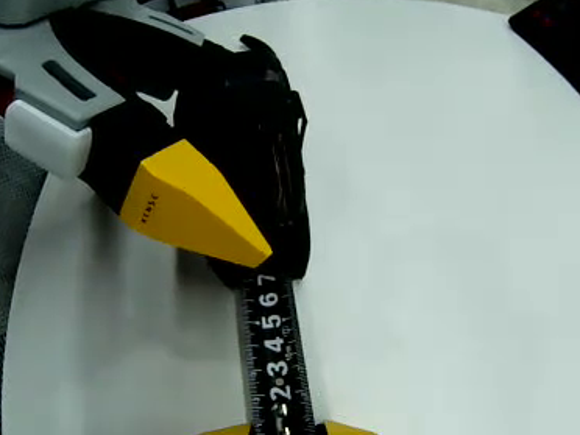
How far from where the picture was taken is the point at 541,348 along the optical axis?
0.118 metres

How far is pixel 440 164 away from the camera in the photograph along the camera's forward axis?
0.627 feet

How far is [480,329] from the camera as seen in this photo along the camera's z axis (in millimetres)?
128

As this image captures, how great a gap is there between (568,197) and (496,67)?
182 millimetres

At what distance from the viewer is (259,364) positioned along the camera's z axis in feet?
0.380

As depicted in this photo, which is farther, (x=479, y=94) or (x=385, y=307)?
(x=479, y=94)

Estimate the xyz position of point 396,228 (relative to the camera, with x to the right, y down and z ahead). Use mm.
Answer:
(55, 5, 165)

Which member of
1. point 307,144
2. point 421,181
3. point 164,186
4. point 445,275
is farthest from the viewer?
point 307,144

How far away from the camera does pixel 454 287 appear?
14.2 cm

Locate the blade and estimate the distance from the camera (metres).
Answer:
[275, 357], 0.117 metres

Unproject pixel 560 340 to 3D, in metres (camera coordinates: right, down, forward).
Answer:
(0.139, 0.057, 0.118)

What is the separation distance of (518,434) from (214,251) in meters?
0.155

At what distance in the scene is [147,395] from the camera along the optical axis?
4.92 inches

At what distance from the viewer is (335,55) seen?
0.291m

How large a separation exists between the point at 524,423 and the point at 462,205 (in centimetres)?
12.1

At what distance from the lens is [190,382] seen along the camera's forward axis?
128 millimetres

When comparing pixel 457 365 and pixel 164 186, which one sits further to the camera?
pixel 457 365

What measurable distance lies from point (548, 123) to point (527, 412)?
0.784 ft
